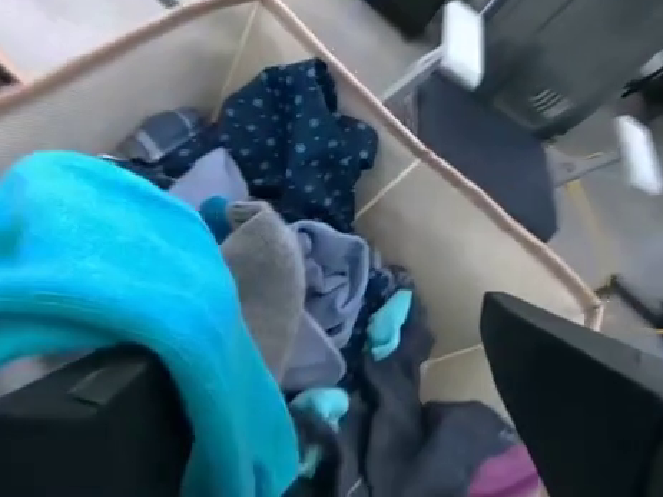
Input: Suppose the pink garment at (x=504, y=477) gets flicked horizontally so it crosses the whole picture before leaving. Does it go right or left?
Output: left
Input: Which side of the pink garment at (x=504, y=477) would you tap to send it away from the middle of the picture, left or right?
Output: left
